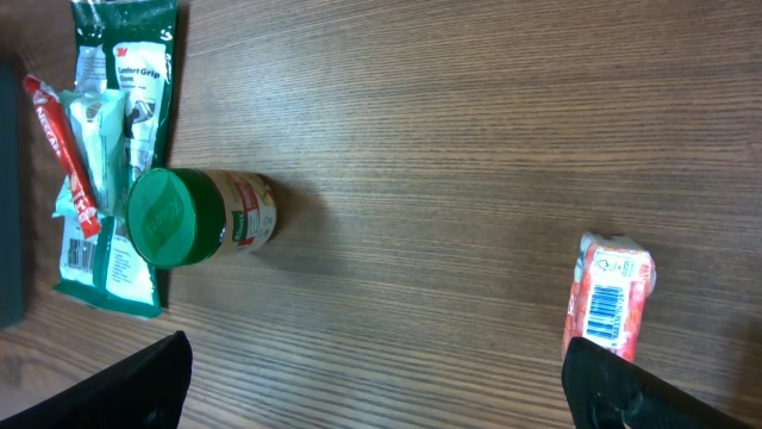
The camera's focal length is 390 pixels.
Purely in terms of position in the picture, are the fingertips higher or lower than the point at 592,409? higher
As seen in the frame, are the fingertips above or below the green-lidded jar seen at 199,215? below
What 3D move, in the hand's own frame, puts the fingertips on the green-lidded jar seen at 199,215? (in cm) 11.0 centimetres left, then 2.8 centimetres down, then 14.2 centimetres forward
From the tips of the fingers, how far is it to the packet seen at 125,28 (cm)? ~40.1 centimetres
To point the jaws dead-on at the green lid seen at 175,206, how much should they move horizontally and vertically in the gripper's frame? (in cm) 12.7 centimetres left, then 2.5 centimetres down
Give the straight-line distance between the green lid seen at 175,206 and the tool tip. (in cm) ~19.7 centimetres
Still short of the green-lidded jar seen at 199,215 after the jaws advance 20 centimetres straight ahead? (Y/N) N
